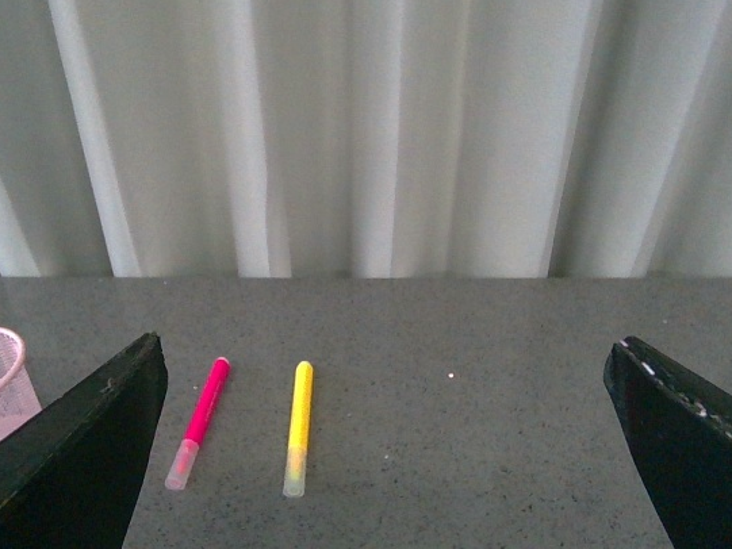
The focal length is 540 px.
[INFO] L/R of the pink pen w.r.t. gripper: left
[INFO] Wrist-cam up/down from the tool axis toward the pink pen: down
[INFO] forward gap from the jaw tips along the tool axis to the pink pen (centimetres): 21.7
